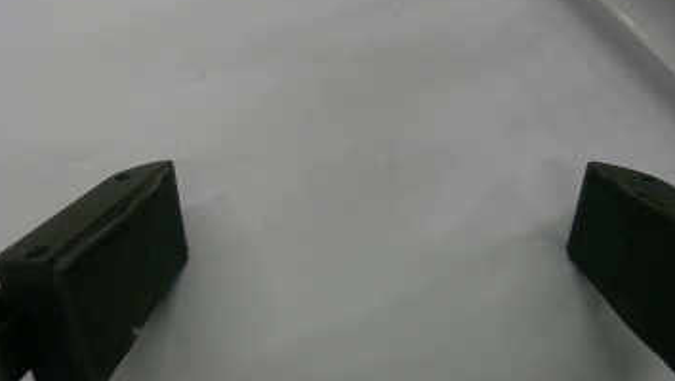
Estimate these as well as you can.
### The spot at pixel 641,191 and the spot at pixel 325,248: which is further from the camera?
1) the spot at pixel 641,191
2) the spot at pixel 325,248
2) the spot at pixel 325,248

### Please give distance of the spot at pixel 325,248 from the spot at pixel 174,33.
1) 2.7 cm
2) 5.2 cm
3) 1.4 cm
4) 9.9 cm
4) 9.9 cm

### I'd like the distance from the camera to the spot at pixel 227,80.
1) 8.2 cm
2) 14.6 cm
2) 14.6 cm

